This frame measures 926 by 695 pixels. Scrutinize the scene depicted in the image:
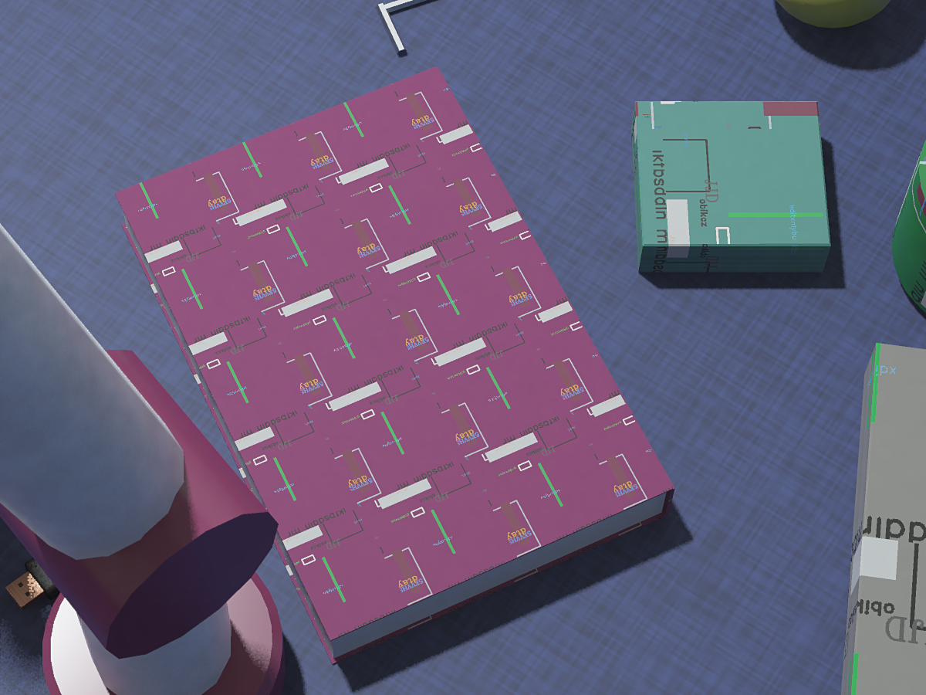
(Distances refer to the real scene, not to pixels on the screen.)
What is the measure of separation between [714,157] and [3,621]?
379 mm

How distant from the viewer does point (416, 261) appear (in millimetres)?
1097

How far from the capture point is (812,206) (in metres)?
1.118

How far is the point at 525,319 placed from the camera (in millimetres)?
1085

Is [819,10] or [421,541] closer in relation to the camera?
[421,541]

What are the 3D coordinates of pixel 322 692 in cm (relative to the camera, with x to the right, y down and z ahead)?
(-5.9, 14.5, 103.7)

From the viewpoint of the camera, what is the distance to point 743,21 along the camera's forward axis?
1.194m

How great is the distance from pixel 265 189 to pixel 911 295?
0.296m

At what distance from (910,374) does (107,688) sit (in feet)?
1.207

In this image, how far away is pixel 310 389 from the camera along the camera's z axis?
106.7 centimetres

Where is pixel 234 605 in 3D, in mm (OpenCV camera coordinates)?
(-94, 106, 1017)

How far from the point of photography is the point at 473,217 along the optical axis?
1108mm

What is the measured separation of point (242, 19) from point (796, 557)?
1.222ft

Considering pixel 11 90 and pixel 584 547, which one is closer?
pixel 584 547

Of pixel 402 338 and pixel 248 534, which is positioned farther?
pixel 402 338

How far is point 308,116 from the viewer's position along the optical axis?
3.706 ft

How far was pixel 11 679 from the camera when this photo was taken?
1037 mm
